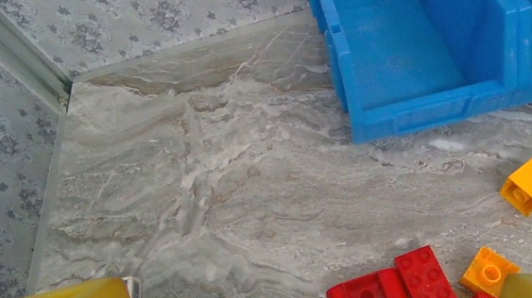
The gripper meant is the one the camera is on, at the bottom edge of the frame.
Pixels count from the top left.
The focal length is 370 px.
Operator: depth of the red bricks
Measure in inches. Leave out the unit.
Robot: 11.4
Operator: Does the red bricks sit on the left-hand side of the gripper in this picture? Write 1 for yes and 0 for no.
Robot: 0
